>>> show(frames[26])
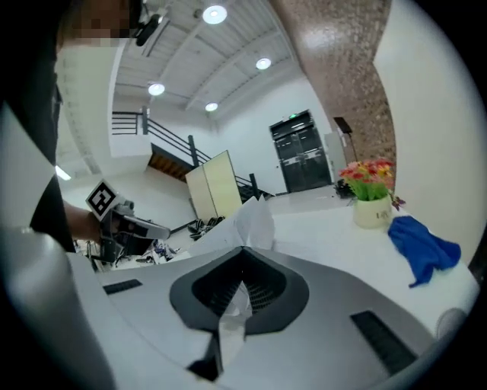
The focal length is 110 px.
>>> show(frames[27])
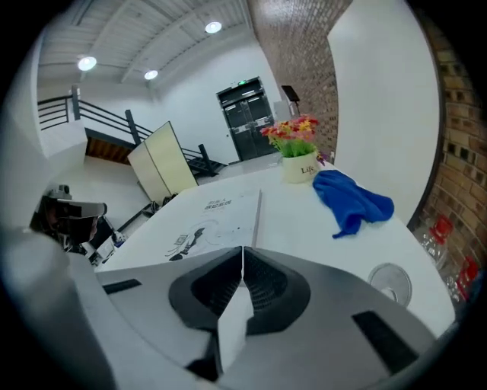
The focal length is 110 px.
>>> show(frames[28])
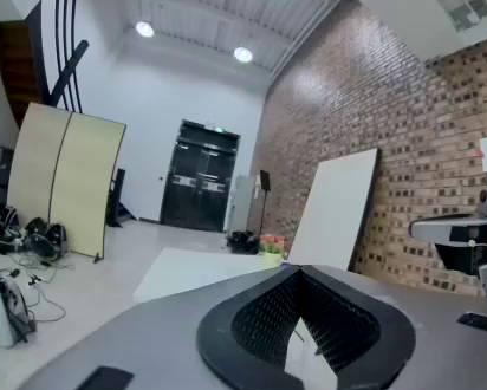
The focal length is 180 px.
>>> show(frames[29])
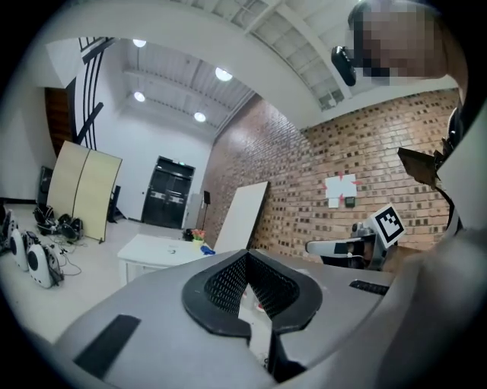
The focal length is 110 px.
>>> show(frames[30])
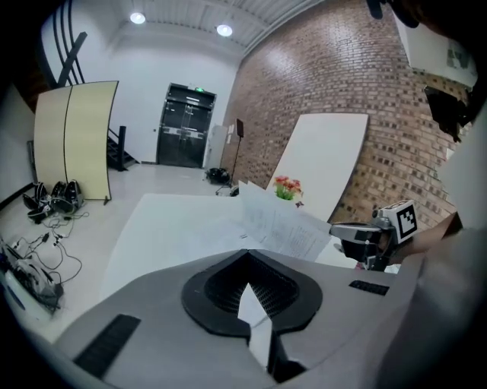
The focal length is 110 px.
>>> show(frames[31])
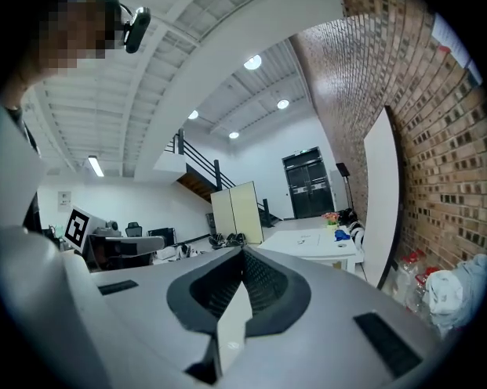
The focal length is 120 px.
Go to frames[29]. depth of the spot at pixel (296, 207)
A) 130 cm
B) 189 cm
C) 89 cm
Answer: A)
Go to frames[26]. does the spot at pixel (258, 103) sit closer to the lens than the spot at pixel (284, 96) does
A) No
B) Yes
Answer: A)
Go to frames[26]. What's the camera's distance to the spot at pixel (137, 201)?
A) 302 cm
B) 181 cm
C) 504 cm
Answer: A)
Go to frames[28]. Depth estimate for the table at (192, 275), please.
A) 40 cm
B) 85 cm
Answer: B)
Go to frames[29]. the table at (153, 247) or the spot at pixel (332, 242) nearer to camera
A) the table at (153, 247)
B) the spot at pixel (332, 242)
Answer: B)
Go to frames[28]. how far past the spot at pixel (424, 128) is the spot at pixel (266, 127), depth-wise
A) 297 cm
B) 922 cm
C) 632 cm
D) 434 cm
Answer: D)
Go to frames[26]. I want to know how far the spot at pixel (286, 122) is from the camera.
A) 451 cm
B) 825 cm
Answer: A)
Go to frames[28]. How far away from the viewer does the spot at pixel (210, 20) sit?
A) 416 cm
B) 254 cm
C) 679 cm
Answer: A)
